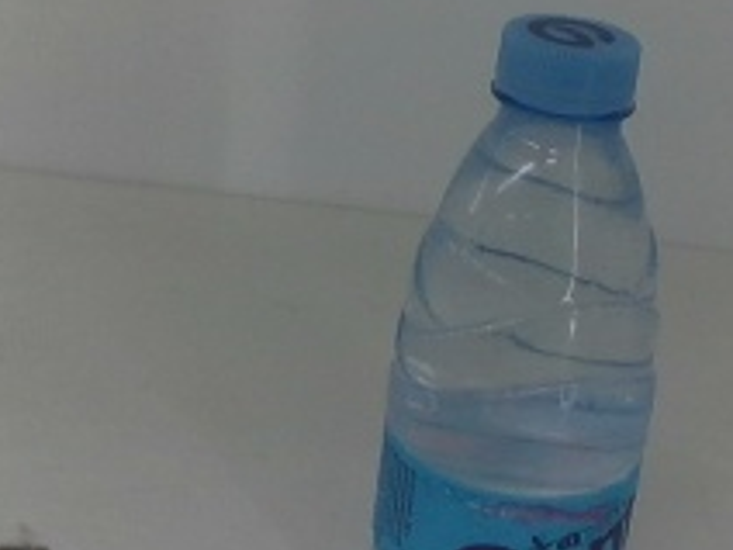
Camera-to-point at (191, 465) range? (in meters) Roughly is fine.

0.47

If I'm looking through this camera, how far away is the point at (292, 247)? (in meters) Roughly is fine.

0.62

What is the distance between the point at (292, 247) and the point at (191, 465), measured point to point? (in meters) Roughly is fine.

0.16

